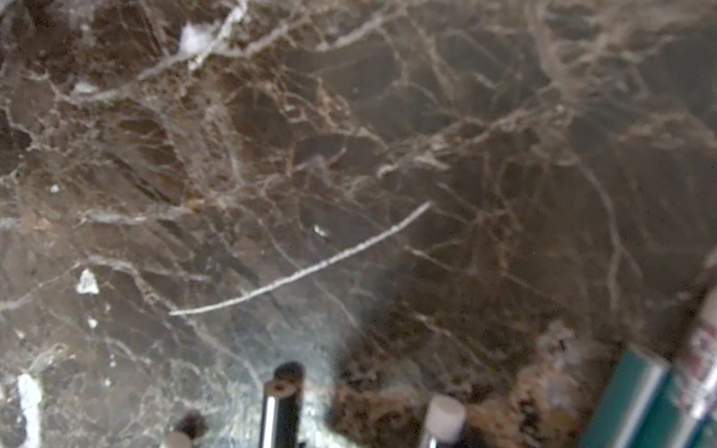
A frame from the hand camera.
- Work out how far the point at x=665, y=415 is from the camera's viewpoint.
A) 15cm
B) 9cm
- B
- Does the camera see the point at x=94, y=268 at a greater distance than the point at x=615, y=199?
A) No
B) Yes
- B
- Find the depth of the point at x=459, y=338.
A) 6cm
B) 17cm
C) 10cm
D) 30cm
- C
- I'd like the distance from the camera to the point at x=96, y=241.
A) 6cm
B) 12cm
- B
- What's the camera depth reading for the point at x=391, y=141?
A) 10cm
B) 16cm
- A
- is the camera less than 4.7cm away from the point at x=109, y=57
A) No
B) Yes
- A
